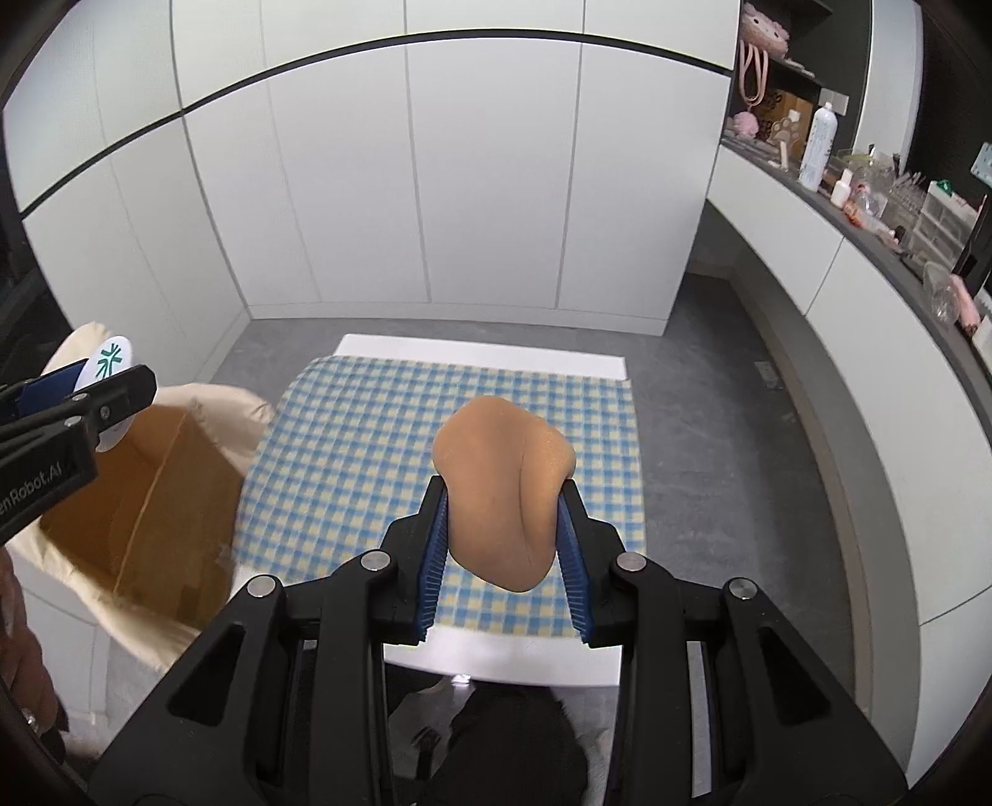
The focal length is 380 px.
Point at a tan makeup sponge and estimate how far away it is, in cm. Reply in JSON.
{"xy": [504, 463], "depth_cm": 10.8}
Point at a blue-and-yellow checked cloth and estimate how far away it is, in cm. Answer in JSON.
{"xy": [342, 463], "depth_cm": 53.8}
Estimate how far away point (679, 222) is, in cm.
104.9
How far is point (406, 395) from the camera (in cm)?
62.6
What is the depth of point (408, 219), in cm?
114.1
